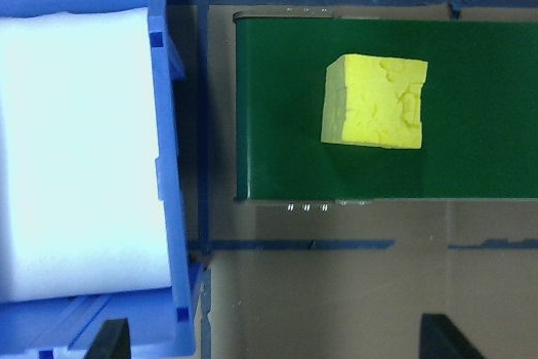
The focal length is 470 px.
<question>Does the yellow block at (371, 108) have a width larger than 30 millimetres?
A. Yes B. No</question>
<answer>A.</answer>
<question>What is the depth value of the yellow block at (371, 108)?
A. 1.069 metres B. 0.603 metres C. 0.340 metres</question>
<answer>C.</answer>
